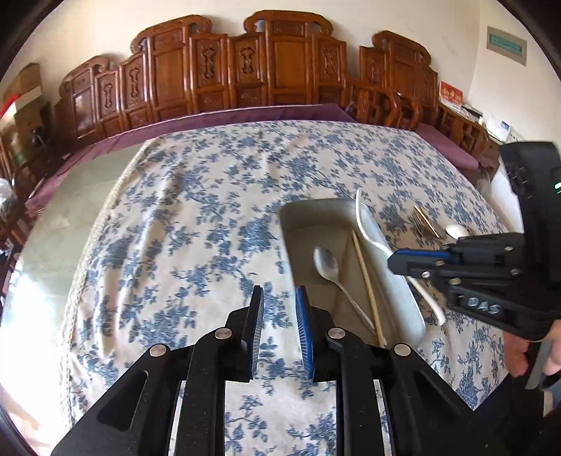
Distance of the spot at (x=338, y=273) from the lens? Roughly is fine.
Around 267 mm
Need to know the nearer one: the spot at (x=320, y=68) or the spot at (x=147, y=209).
The spot at (x=147, y=209)
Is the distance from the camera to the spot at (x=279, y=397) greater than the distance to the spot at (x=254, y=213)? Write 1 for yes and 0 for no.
0
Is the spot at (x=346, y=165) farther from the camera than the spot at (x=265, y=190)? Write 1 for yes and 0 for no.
1
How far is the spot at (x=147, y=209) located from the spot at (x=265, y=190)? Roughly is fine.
Around 223 mm
